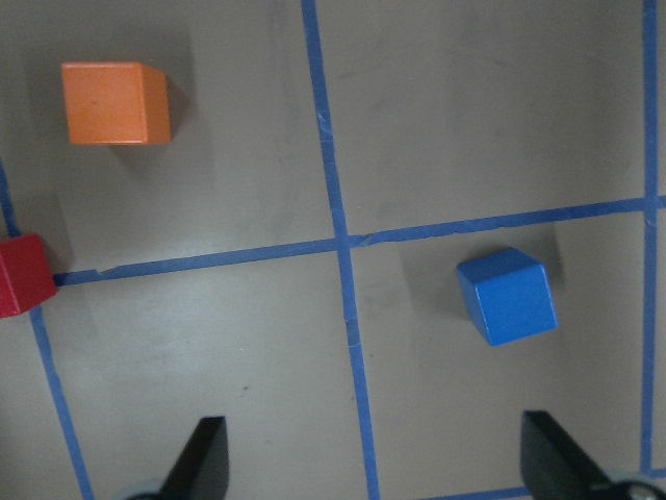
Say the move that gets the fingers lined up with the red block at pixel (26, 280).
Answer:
Left 23.3 centimeters and up 2.0 centimeters.
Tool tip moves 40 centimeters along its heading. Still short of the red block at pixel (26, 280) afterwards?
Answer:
No.
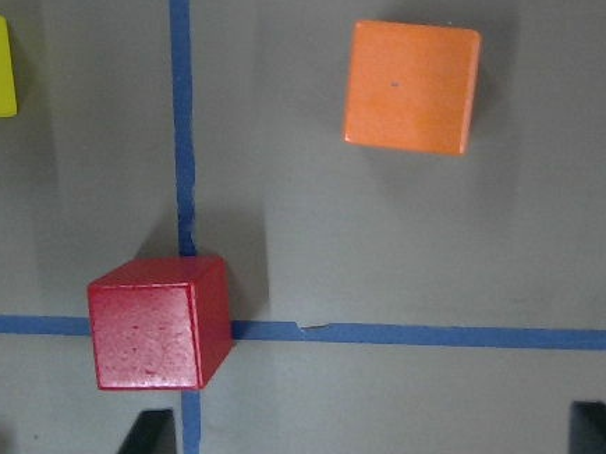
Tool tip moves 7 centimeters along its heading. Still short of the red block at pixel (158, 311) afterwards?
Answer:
Yes.
